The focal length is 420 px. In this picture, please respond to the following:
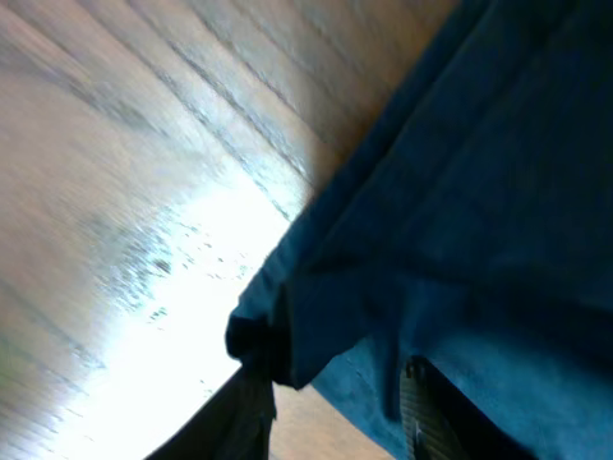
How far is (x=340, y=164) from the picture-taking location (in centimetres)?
9.0

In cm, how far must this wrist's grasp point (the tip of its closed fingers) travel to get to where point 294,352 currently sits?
1.1

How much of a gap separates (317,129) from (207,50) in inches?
1.04

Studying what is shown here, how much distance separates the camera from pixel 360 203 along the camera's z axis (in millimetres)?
90

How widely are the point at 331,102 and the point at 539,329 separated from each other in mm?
72

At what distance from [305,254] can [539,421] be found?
79 millimetres

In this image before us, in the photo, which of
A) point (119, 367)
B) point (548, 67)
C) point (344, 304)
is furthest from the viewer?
point (119, 367)

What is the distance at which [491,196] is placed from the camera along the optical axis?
0.085 m

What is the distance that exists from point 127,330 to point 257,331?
4.2 centimetres

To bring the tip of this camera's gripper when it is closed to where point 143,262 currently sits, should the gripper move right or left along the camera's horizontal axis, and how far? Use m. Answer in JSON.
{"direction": "left", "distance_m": 0.047}

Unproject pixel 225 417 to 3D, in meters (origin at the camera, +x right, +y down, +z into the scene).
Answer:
(-0.013, 0.030, 0.066)

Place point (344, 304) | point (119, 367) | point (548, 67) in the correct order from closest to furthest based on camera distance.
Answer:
1. point (548, 67)
2. point (344, 304)
3. point (119, 367)

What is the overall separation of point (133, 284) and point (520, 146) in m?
0.099

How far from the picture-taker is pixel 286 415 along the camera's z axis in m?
0.128

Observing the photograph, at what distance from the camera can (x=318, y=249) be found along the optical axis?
0.096 m

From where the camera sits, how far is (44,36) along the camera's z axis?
0.282ft

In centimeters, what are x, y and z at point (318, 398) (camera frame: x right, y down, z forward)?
(0.4, 5.0, 12.3)

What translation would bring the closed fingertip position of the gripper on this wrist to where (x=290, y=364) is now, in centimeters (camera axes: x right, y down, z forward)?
(-1.0, -0.1, 0.6)

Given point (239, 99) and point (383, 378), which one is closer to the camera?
point (239, 99)

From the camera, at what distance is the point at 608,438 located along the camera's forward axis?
0.105 meters

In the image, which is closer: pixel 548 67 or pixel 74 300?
pixel 548 67

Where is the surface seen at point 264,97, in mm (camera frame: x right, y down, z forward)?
(-8, -27, 86)

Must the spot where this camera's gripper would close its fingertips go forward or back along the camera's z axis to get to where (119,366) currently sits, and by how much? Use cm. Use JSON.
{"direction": "forward", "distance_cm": 3.1}

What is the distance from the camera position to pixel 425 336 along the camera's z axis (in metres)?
0.102

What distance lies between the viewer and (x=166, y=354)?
12.2cm

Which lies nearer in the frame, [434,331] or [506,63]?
[506,63]

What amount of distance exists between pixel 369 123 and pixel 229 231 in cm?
4.2
